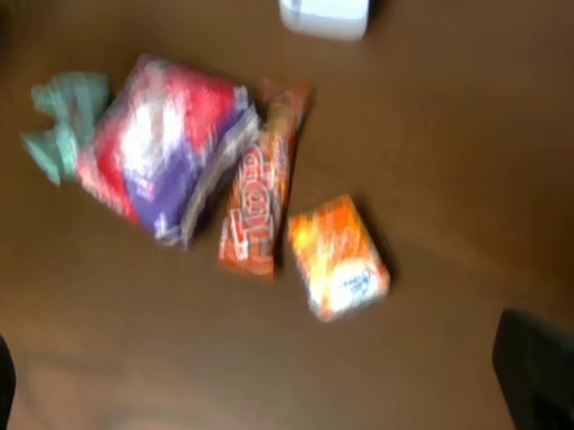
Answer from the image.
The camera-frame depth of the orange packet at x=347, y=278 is 34 centimeters.
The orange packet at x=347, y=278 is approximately 6 centimeters in width.
